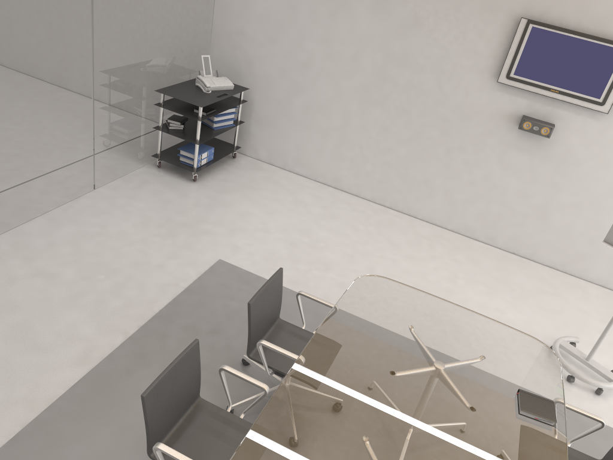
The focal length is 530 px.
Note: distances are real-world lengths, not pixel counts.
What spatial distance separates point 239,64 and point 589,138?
374 centimetres

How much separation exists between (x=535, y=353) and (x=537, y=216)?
267 cm

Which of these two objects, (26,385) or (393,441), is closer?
(393,441)

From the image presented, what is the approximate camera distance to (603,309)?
5.11 m

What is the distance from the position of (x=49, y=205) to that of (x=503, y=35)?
439cm

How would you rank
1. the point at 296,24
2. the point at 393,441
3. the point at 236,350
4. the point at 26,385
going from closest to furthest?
the point at 393,441 → the point at 26,385 → the point at 236,350 → the point at 296,24

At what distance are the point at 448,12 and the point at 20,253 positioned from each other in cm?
430

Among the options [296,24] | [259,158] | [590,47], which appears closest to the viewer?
[590,47]

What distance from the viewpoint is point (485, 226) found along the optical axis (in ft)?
18.8

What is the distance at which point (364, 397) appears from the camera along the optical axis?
8.51 feet

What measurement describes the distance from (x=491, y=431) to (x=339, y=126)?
399cm

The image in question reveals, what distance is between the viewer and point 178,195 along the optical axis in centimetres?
538

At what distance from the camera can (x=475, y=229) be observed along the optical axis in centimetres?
578

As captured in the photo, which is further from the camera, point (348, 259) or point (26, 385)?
point (348, 259)

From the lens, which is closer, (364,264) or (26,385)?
(26,385)

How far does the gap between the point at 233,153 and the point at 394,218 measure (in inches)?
81.0

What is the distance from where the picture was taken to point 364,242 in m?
5.31

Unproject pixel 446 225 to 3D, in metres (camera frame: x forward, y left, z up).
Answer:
(5.89, -1.56, 0.05)

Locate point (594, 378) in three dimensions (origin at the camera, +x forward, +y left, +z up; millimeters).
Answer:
(4206, -2279, -1174)

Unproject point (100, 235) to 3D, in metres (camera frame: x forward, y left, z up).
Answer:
(4.55, 1.76, -0.04)

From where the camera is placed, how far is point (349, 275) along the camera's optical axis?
4.76m

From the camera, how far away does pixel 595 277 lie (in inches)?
216

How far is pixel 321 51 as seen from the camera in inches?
222
